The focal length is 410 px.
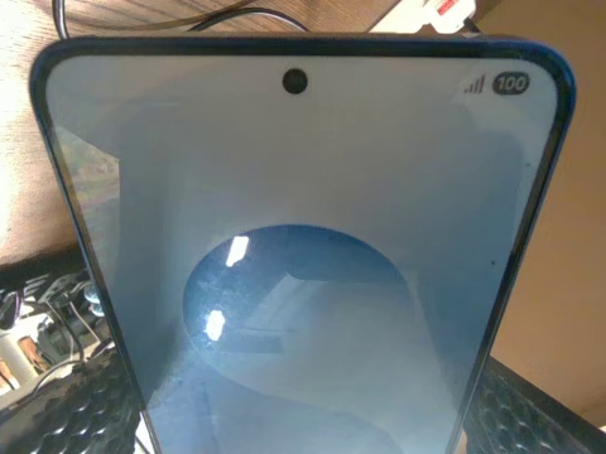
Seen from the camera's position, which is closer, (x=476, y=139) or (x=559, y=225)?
(x=476, y=139)

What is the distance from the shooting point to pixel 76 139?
63mm

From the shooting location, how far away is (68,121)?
6.2 centimetres

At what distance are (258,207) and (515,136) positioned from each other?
0.041 meters

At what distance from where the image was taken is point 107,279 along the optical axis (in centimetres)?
7.6

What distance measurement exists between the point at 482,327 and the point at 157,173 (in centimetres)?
6.5

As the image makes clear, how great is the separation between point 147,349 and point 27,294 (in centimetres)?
42.2

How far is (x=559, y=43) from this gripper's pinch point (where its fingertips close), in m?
0.879

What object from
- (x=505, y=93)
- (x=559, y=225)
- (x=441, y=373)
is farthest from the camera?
(x=559, y=225)

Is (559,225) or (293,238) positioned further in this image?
(559,225)

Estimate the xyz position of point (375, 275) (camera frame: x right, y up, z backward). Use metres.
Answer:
(0.013, -0.009, -0.073)

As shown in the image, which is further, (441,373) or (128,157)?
(441,373)

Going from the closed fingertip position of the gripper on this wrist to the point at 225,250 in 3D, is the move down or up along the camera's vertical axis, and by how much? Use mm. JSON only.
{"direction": "up", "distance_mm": 30}

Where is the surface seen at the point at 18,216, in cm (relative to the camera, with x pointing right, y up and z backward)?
(-23.8, 0.9, -34.4)

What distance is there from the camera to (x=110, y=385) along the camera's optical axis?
89mm

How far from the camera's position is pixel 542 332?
83.4cm

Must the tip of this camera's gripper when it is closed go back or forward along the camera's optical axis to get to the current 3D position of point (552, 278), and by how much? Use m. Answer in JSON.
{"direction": "forward", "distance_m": 0.713}

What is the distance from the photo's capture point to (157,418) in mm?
96

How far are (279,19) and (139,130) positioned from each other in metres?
0.310

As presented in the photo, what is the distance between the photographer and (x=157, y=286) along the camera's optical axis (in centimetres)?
7.7

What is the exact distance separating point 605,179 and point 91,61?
907mm

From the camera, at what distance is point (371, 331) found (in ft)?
0.263

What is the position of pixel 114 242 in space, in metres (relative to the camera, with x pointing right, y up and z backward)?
(-0.033, -0.003, -0.072)

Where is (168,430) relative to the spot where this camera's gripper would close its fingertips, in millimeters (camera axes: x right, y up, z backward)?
(-33, -15, -4)

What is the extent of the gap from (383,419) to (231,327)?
4.3 cm

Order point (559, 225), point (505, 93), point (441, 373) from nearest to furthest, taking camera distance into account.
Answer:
1. point (505, 93)
2. point (441, 373)
3. point (559, 225)

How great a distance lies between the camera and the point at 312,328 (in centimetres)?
8.0
